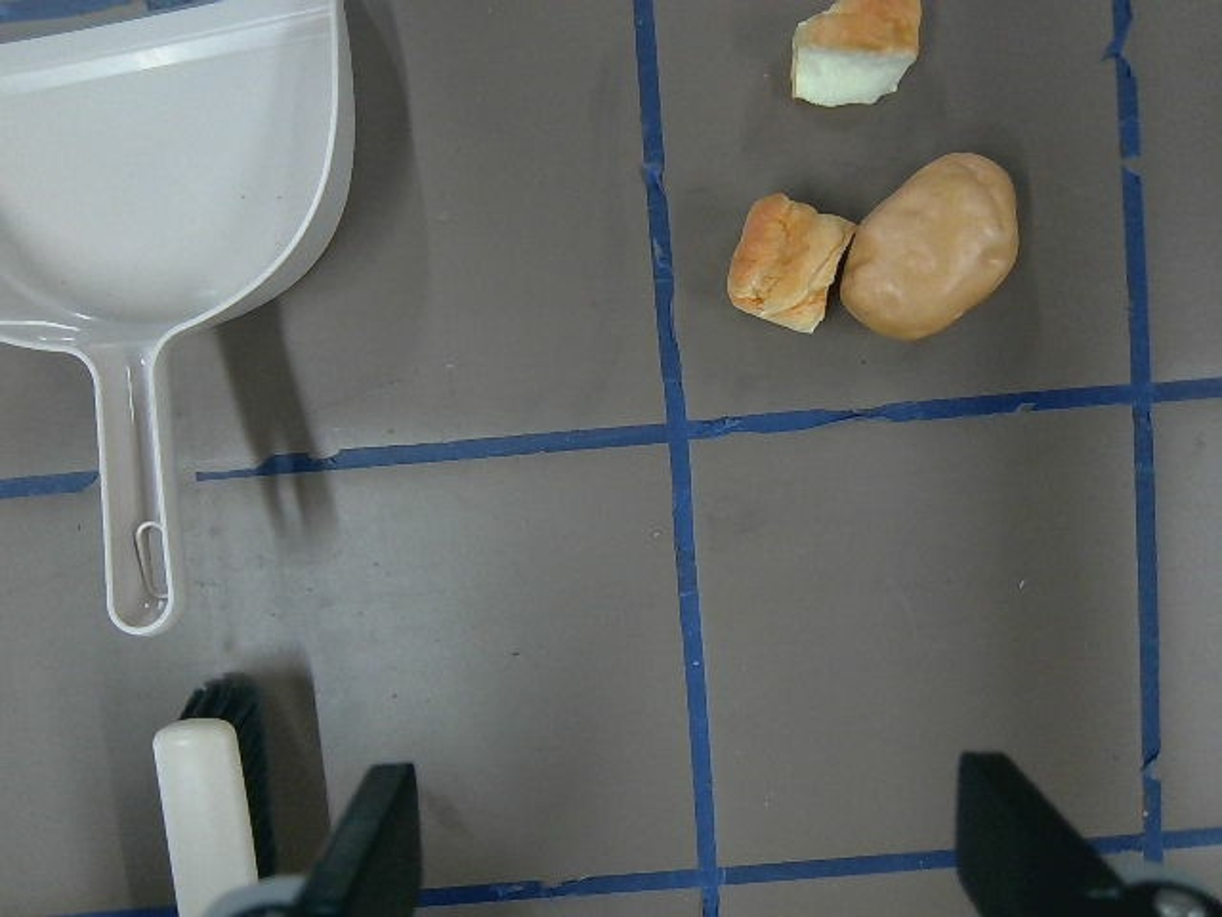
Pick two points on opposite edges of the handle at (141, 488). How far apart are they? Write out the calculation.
Physical size ≈ 2.9 cm
Edge pixels: (103, 492), (173, 485)
Size in pixels = √((173 − 103)² + (492 − 485)²) = 70 px
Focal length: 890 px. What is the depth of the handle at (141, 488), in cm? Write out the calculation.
Depth = focal length × physical size / size in pixels = 890 × 2.9 / 70 = 36.9 cm
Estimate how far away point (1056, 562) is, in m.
0.458
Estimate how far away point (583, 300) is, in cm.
45.0
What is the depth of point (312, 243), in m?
0.420
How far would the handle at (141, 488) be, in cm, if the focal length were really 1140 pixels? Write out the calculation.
Depth = focal length × physical size / size in pixels = 1140 × 2.9 / 70 = 47.2 cm
